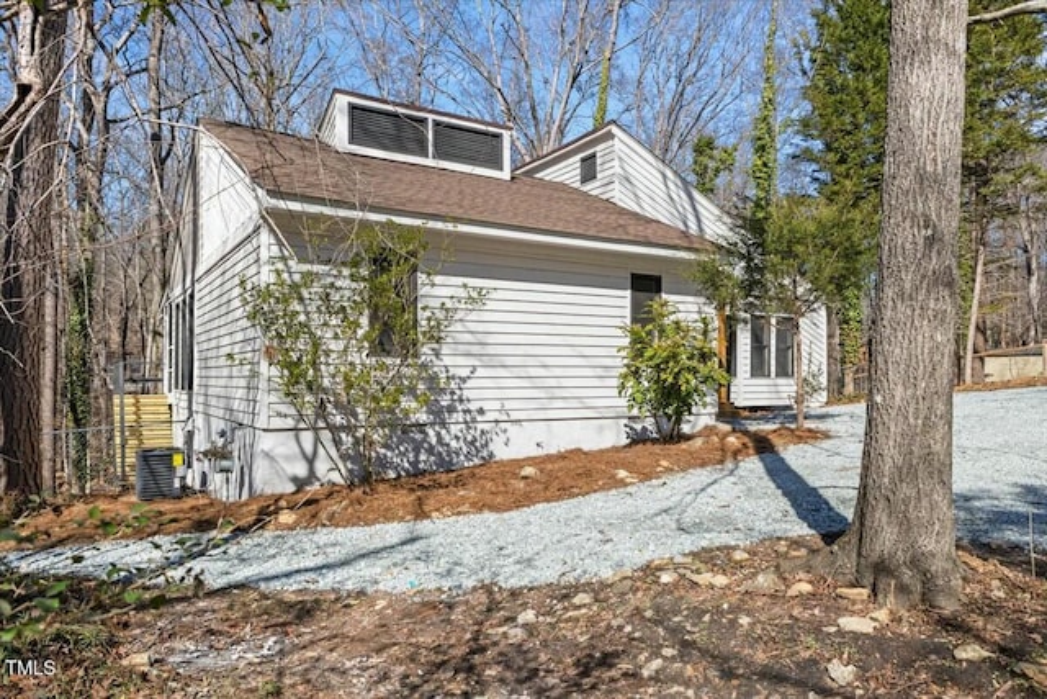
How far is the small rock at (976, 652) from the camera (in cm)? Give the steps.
Edges: (952, 652), (993, 654)
Physical size ≈ 15.6 cm
Apparent size = √((993 − 952)² + (654 − 652)²) = 41 px
Focal length ≈ 680 px
Distance = focal length × physical size ÷ apparent size = 680 × 15.6 ÷ 41 = 258.7 cm
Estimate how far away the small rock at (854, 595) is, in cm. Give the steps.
Edges: (835, 594), (870, 594)
Physical size ≈ 16.3 cm
Apparent size = 870 − 835 = 35 px
Distance = focal length × physical size ÷ apparent size = 680 × 16.3 ÷ 35 = 316.7 cm
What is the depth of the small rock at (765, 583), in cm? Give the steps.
Edges: (742, 591), (779, 578)
Physical size ≈ 20.1 cm
Apparent size = √((779 − 742)² + (591 − 578)²) = 39 px
Distance = focal length × physical size ÷ apparent size = 680 × 20.1 ÷ 39 = 350.5 cm
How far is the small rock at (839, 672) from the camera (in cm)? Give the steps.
Edges: (826, 671), (857, 671)
Physical size ≈ 11.6 cm
Apparent size = 857 − 826 = 31 px
Distance = focal length × physical size ÷ apparent size = 680 × 11.6 ÷ 31 = 254.5 cm
